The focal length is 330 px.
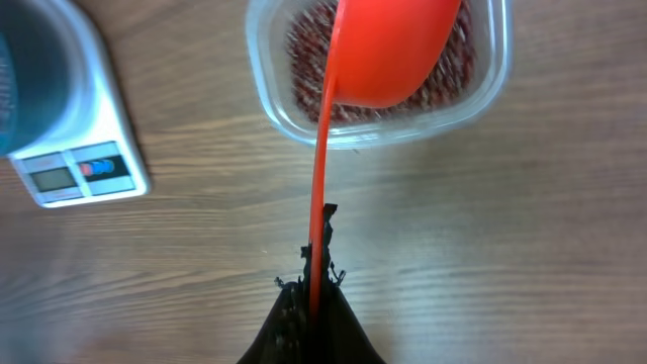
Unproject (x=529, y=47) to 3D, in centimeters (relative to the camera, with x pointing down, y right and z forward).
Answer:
(-10.0, 15.7, 24.4)

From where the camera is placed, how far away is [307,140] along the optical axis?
228 millimetres

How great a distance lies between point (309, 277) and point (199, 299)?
0.353m

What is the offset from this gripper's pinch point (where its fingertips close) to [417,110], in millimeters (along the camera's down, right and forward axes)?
(-85, 70, 141)

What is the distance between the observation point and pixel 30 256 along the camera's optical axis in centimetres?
43.4

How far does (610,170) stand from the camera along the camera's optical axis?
25.3 centimetres

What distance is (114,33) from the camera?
1.050ft

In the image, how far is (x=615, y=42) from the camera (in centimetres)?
23.1

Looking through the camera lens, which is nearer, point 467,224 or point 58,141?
point 467,224

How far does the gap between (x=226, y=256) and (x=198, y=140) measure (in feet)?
0.425

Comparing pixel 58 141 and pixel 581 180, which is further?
pixel 58 141

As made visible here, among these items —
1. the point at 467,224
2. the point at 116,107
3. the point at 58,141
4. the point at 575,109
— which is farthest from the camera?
the point at 58,141

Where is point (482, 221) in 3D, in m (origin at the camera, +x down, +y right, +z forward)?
(0.036, 0.142, 0.287)

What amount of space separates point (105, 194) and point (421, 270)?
34.2 centimetres

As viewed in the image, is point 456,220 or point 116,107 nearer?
point 456,220

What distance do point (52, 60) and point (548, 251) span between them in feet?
1.473

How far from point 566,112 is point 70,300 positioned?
602mm

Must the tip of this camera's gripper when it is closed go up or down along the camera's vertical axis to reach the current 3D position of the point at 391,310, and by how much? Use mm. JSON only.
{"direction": "down", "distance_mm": 98}

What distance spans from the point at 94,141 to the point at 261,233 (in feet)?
0.638

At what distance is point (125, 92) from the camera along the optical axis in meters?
0.334

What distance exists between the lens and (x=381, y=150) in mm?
291

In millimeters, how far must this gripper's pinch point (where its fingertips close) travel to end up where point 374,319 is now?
273

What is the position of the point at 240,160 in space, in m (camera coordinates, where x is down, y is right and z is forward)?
(-0.020, -0.080, 0.325)

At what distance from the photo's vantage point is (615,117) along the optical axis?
0.798ft

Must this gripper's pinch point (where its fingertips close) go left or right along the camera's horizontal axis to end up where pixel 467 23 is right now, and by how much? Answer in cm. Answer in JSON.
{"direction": "right", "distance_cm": 10.0}

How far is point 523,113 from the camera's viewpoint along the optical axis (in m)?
0.257

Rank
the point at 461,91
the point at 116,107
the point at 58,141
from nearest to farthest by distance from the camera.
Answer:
the point at 461,91, the point at 116,107, the point at 58,141
